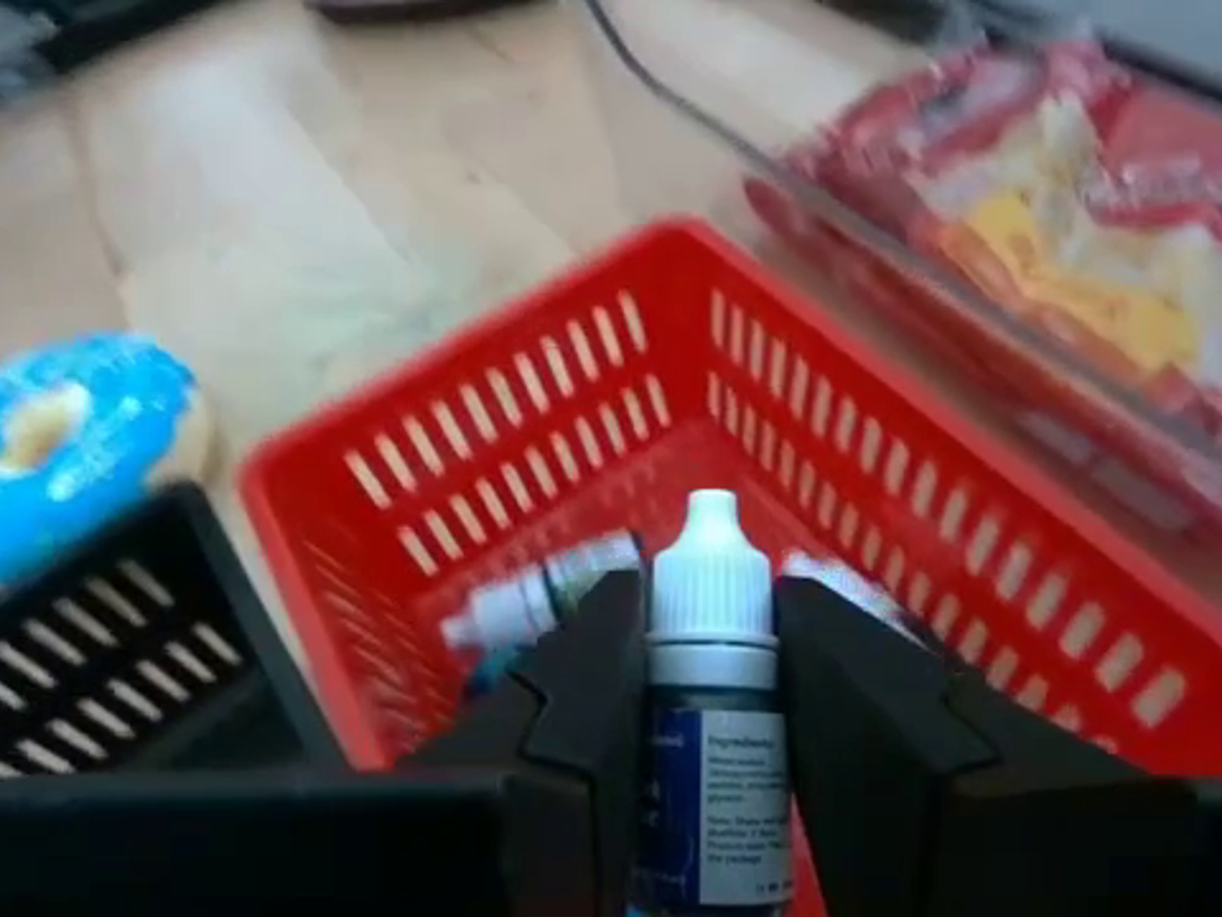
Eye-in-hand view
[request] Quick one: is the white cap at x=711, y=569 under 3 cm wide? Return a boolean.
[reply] True
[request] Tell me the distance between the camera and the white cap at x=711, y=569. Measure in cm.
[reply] 9.3 cm.
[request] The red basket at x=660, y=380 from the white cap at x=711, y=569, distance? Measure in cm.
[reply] 11.9 cm.
